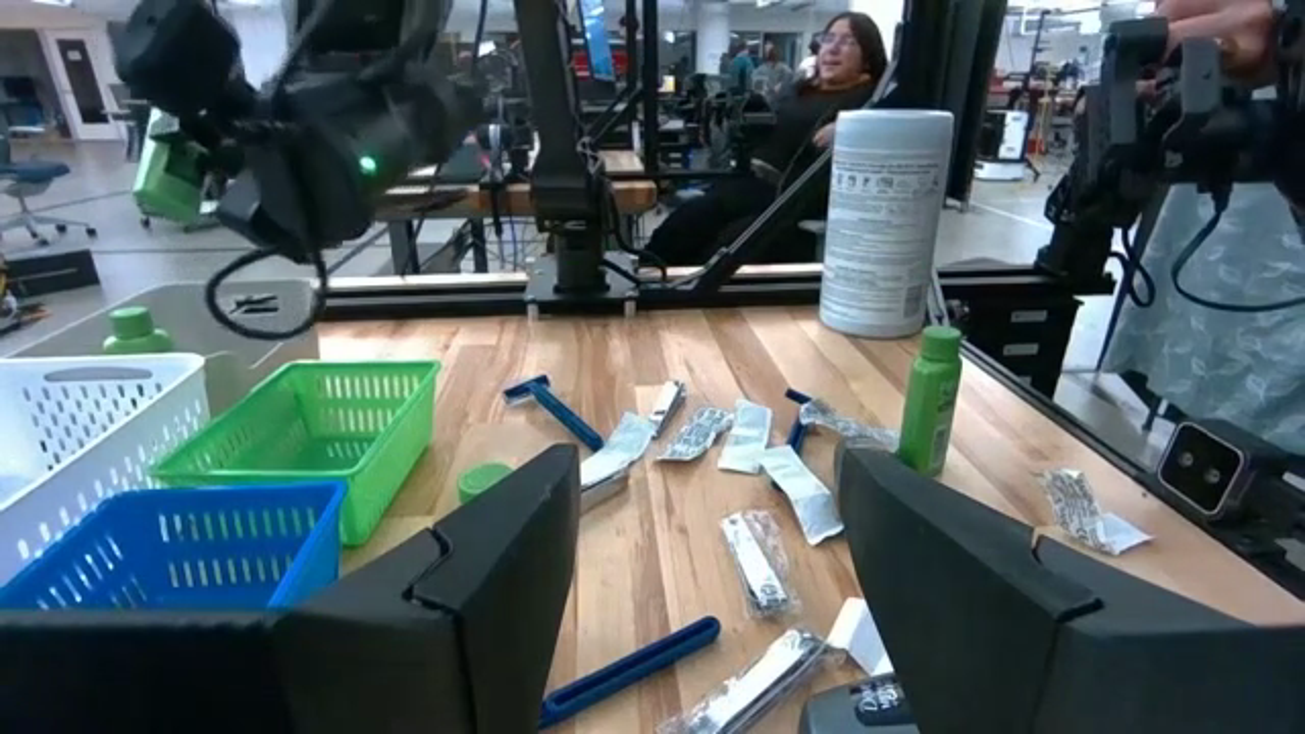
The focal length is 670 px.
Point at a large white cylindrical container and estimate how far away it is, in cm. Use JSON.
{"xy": [890, 141], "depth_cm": 60.5}
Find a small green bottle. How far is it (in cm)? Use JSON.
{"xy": [934, 370], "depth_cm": 39.9}
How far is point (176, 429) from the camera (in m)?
0.373
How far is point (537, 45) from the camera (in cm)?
60.2
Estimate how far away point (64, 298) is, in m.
3.375
